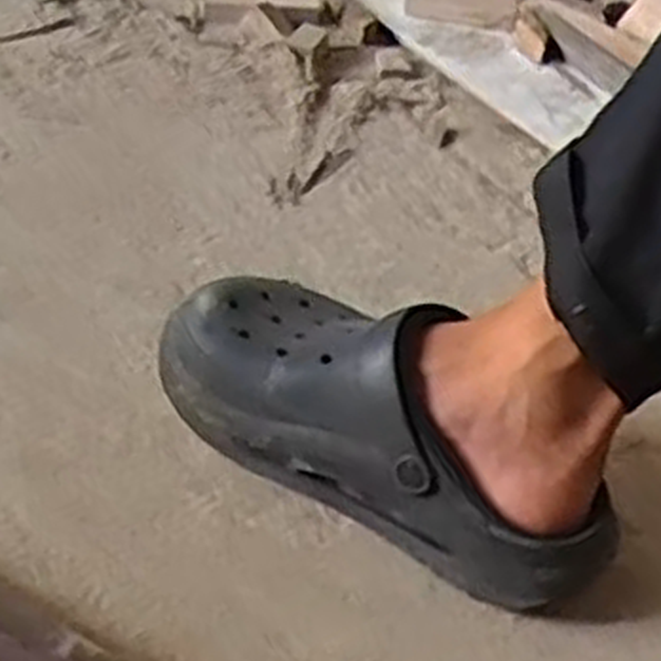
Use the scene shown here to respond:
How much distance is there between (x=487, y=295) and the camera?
2.636ft

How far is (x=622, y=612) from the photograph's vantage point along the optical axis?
617 millimetres

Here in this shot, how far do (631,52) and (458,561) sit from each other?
0.537 m

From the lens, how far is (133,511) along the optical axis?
64.0cm

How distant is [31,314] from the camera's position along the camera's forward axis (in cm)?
74.3

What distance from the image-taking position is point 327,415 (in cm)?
61.2

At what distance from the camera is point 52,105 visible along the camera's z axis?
89.4 centimetres

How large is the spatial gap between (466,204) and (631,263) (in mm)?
321

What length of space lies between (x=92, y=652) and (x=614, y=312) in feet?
0.987

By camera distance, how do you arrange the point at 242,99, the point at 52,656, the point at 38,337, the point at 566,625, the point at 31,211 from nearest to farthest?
the point at 52,656 → the point at 566,625 → the point at 38,337 → the point at 31,211 → the point at 242,99

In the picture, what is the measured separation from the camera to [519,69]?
3.214 feet

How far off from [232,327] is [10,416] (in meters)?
0.148

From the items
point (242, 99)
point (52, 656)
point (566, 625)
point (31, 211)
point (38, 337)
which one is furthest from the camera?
point (242, 99)

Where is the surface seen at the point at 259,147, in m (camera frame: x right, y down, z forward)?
(-0.054, -0.139, 0.885)

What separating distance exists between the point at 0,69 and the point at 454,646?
60.0 cm

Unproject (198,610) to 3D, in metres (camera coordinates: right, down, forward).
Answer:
(-0.069, 0.147, 0.602)

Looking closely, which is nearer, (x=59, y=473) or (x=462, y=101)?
(x=59, y=473)

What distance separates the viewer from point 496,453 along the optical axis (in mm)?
581

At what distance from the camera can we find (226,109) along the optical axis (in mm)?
909

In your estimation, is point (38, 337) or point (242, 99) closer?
point (38, 337)

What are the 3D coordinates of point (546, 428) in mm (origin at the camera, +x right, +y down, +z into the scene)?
(107, 48, 573)

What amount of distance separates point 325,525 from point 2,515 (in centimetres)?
17.8

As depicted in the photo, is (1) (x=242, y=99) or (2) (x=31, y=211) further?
(1) (x=242, y=99)
